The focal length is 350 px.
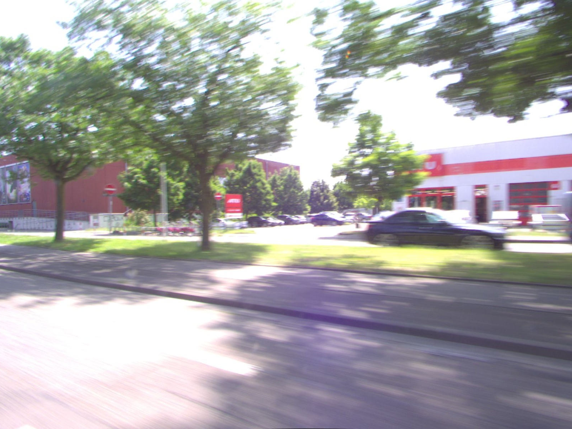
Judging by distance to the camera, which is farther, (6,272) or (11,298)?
(6,272)

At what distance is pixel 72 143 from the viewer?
699 inches

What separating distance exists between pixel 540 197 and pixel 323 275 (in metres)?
28.3

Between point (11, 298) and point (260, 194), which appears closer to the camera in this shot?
point (11, 298)

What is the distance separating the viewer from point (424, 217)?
1234cm

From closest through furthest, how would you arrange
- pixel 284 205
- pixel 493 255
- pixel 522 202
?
pixel 493 255 → pixel 522 202 → pixel 284 205

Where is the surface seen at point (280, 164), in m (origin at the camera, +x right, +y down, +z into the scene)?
(-1.05, -10.29, 76.29)

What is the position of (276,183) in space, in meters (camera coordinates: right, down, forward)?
(-1.56, -5.02, 59.75)

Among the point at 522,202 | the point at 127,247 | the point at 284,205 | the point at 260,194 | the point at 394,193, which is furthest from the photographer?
the point at 284,205

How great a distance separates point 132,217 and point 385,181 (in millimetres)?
36301

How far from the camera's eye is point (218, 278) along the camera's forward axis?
27.5 feet

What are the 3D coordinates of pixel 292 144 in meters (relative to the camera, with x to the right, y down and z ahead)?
(0.31, -2.78, 14.68)

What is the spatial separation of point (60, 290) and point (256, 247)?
6741 mm

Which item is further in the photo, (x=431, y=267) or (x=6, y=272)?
(x=6, y=272)

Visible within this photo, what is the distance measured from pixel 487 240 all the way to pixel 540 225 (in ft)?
34.5

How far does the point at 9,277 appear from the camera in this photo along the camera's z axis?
1045cm

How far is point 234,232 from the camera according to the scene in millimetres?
27660

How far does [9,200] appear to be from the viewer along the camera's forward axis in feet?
209

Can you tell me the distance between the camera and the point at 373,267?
27.1 feet

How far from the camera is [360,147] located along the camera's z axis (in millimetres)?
22440

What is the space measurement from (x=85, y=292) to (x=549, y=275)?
9659 millimetres

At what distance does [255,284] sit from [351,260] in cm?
296

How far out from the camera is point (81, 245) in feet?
58.6
